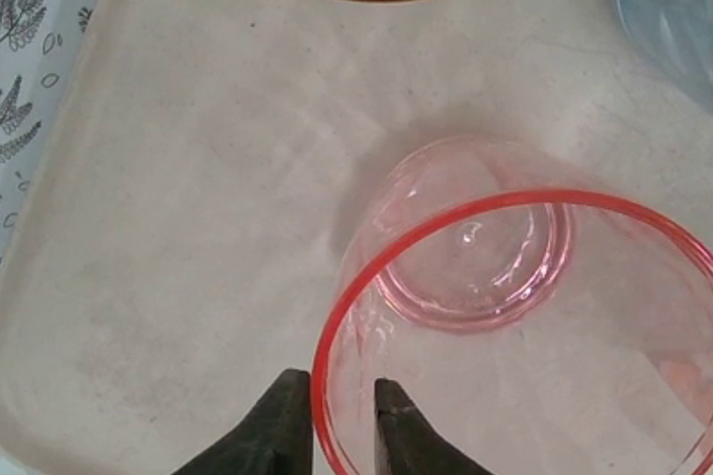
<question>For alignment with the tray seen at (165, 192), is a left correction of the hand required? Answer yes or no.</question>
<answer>yes</answer>
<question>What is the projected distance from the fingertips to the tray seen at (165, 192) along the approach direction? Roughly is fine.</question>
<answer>about 0.08 meters</answer>
